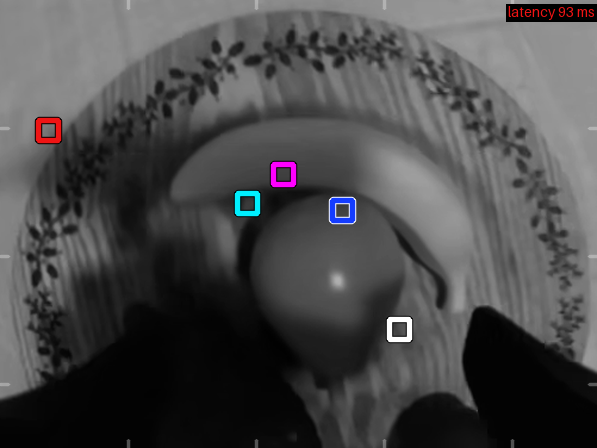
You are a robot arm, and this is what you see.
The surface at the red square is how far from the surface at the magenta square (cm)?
My estimate is 14.0cm.
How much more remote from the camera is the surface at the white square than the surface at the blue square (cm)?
That's about 5.7cm.
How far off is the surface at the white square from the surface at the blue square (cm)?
Estimated: 9.3cm.
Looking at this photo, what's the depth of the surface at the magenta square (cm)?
20.5cm.
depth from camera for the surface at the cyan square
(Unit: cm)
23.4cm or so.
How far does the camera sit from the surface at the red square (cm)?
About 22.9cm from the camera.
